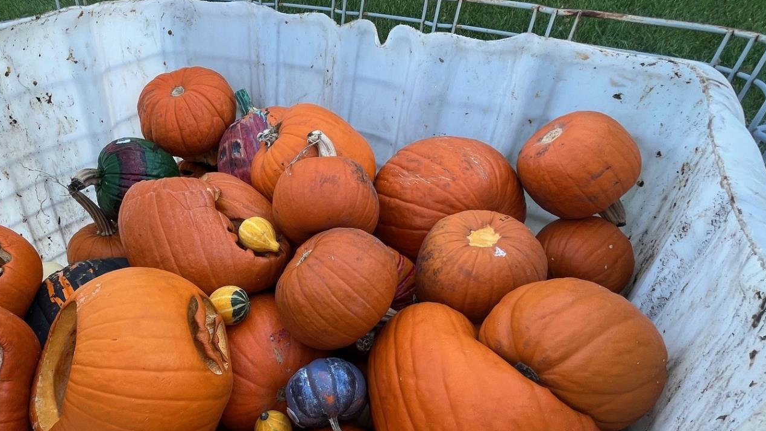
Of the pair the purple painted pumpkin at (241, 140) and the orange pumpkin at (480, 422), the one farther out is the purple painted pumpkin.
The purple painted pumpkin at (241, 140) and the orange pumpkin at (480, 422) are 66.4 cm apart.
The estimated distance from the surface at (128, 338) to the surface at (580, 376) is 51.4 cm.
